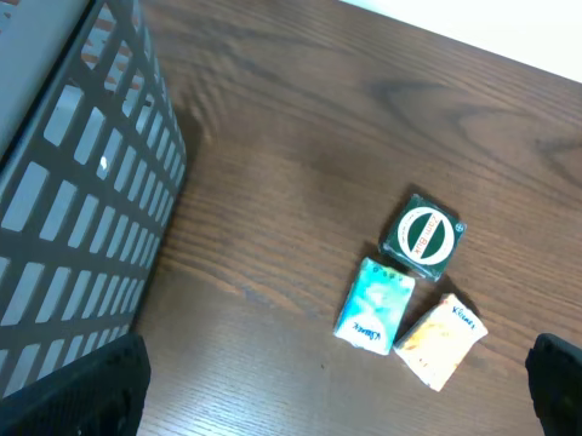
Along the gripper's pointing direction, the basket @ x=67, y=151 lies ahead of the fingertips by 0.09 meters.
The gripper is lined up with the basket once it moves 0.11 meters left and 0.02 meters up.
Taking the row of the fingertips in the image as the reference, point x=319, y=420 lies below it.
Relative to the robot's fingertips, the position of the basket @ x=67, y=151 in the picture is higher.
